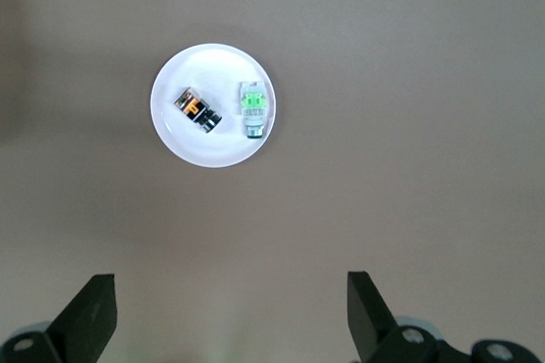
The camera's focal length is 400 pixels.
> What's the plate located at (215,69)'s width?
184 millimeters
